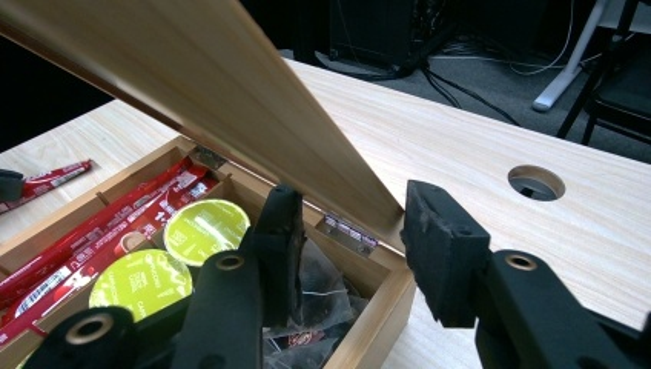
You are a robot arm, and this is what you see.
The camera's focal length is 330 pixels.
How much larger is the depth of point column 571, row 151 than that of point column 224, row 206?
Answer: 12.6 cm.
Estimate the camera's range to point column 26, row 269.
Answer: 21.1 cm.
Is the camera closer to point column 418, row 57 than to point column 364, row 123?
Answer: Nope.
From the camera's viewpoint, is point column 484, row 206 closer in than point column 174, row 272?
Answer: Nope.
